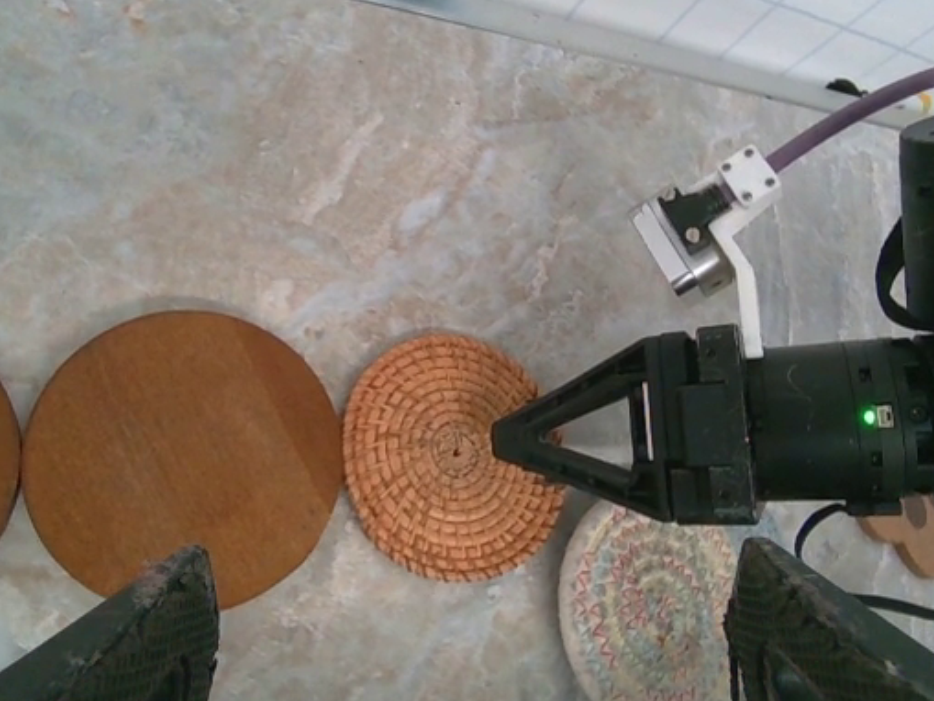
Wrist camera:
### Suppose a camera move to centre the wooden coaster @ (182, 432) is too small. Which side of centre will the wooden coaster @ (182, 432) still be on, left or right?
left

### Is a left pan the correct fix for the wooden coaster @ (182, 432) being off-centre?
yes

